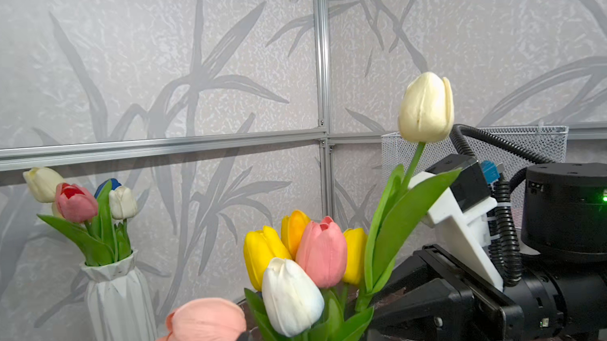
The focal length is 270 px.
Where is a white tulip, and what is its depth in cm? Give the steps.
Pixel: (293, 298)
Edge pixels: (266, 269), (310, 326)
Size in pixels = sqrt((310 - 266)**2 + (326 - 269)**2) = 72 px
Actual size ~ 4.1 cm
Distance from the camera = focal length * actual size / size in pixels = 270 * 4.1 / 72 = 15.4 cm
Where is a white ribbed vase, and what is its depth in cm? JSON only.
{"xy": [118, 302], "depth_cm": 38.5}
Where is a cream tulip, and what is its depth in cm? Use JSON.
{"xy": [41, 178], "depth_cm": 31.5}
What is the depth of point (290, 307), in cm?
15.8
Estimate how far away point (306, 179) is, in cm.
90.6
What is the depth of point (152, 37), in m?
0.537
